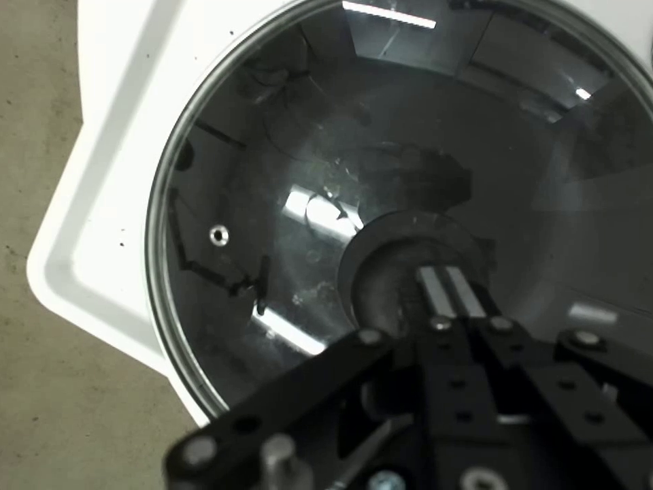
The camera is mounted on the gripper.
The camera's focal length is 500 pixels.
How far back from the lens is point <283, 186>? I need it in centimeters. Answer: That's 23.1 cm.
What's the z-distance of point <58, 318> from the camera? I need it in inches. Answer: About 51.4 in.
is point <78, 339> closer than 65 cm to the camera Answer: nope
